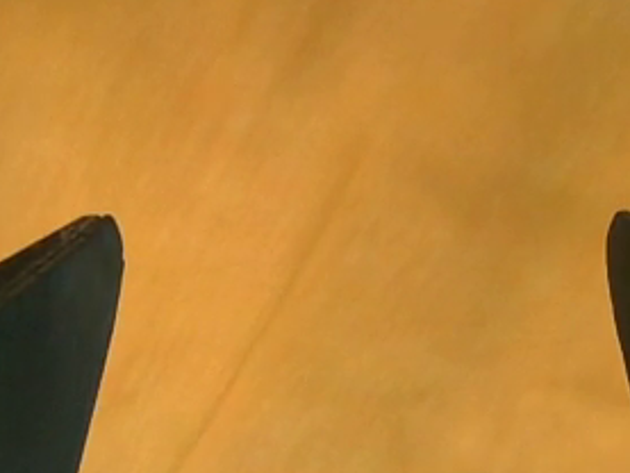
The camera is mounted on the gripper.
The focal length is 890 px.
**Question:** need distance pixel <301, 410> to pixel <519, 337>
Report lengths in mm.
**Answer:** Around 83 millimetres, point to point.

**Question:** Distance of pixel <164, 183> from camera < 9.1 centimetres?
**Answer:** No.

